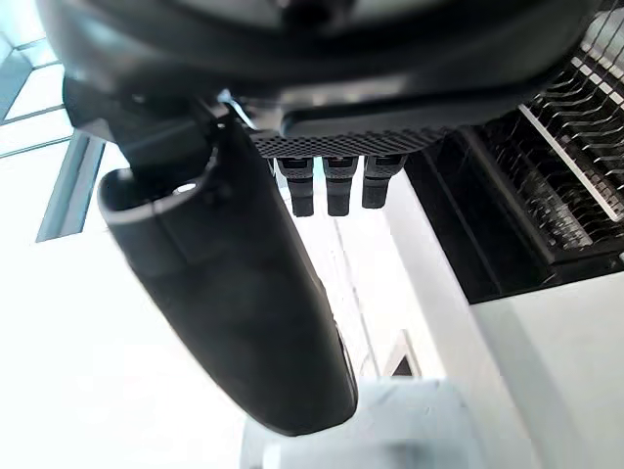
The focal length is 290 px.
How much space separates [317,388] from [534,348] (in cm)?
24.3

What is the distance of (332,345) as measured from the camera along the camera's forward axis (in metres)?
0.077

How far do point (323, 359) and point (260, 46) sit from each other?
0.221 ft

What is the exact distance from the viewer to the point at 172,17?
0.040m

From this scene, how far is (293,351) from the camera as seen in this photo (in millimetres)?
69

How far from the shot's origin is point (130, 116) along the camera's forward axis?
4.9 cm

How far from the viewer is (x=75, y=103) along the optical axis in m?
0.048

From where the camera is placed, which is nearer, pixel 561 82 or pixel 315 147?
pixel 315 147

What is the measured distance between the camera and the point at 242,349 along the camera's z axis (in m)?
0.065

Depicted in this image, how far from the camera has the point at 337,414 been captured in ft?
0.278

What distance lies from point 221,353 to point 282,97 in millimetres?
53

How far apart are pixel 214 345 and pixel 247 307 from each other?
0.039 ft

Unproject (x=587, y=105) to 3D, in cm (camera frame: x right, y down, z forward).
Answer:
(38.2, -17.9, 39.9)

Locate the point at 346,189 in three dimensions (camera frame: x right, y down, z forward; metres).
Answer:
(0.019, -0.025, 0.165)

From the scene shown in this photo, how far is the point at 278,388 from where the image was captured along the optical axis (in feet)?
0.235

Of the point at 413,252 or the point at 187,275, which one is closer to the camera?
the point at 187,275

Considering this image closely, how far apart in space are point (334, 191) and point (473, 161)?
0.278 meters

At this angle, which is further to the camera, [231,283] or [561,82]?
[561,82]

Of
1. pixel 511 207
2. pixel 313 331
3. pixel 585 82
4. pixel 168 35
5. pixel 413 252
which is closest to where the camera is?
pixel 168 35

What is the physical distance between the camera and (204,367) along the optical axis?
0.068 metres

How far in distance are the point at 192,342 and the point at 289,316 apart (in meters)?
0.021

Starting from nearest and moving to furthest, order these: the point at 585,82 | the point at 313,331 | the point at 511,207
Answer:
the point at 313,331 < the point at 511,207 < the point at 585,82

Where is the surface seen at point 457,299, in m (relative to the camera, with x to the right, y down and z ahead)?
(0.114, 0.051, 0.228)
